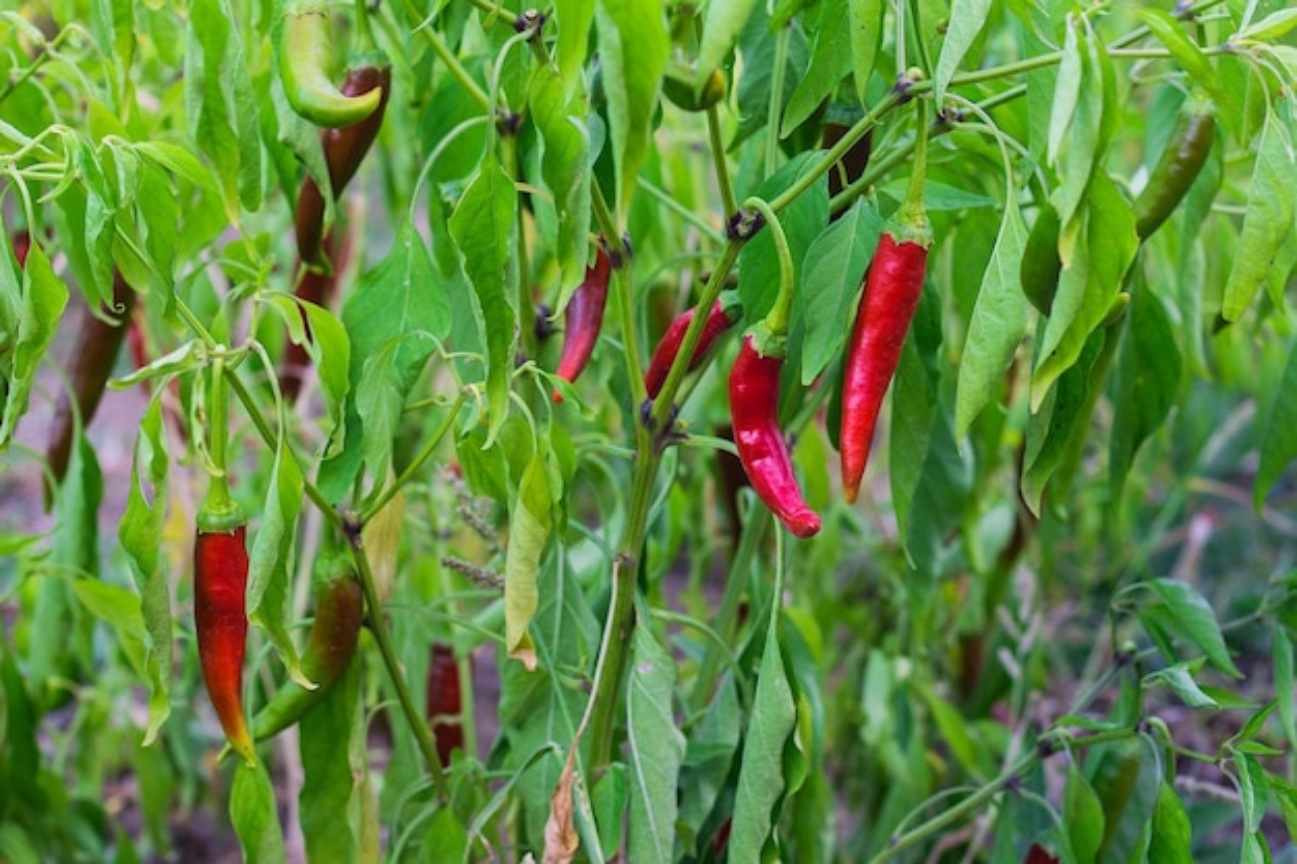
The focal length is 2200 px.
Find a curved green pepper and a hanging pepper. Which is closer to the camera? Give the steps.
Curved green pepper: pixel (320, 647), depth ≈ 83.0 cm
Hanging pepper: pixel (885, 320), depth ≈ 74.4 cm
Comparison: 74.4 < 83.0
Answer: hanging pepper
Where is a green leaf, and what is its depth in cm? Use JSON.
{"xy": [148, 554], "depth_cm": 75.4}
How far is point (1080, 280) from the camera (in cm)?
66.8
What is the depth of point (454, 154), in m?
0.905
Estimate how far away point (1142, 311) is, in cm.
88.2
